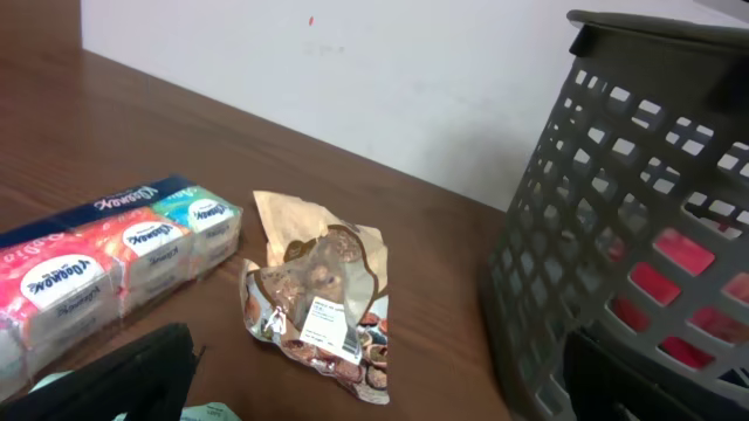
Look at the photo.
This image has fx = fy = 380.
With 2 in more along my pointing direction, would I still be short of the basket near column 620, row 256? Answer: yes
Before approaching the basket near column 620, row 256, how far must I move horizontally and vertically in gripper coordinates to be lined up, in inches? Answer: 5.3 to the right, 1.7 down
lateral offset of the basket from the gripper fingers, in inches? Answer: 5.3 to the right
